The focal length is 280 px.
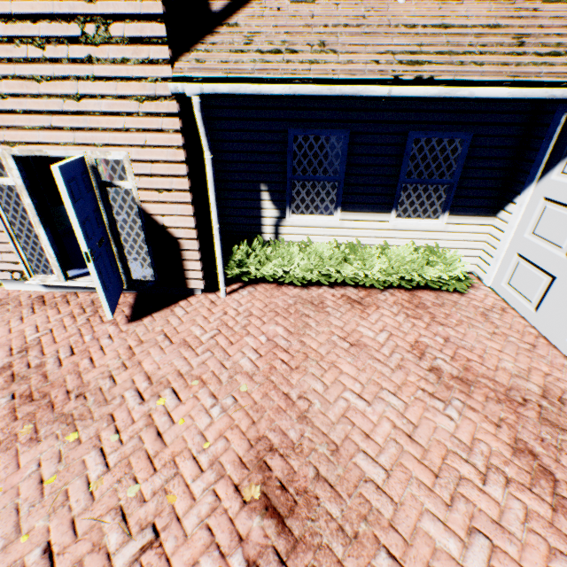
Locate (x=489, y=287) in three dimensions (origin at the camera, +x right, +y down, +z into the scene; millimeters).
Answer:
(4081, 79, 5617)

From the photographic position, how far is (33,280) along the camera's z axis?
5.31m

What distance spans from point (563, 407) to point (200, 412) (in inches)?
164

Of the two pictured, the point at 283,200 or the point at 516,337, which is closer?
the point at 516,337

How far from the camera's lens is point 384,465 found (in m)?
2.74

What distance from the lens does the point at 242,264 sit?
5.32m

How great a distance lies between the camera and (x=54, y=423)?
312 cm

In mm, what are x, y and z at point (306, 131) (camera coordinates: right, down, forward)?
(380, -2556, 4770)

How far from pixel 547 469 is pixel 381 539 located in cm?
181

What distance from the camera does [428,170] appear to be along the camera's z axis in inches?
212

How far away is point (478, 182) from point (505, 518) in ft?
16.1

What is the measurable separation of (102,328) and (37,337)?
91cm

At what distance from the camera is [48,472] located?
2.69 m

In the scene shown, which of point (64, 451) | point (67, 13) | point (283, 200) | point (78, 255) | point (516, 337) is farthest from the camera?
point (78, 255)

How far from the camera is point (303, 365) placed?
3.84 meters

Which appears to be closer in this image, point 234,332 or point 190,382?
point 190,382

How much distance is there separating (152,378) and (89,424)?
2.52 feet

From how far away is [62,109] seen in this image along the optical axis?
385cm

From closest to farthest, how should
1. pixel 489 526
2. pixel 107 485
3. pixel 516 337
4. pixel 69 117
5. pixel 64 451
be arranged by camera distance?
pixel 489 526 < pixel 107 485 < pixel 64 451 < pixel 69 117 < pixel 516 337

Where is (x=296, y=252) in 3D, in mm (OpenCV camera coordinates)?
(247, -588, 5457)

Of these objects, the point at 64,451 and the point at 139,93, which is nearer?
the point at 64,451

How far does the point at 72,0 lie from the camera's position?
328 centimetres

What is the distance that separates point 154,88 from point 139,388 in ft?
12.6
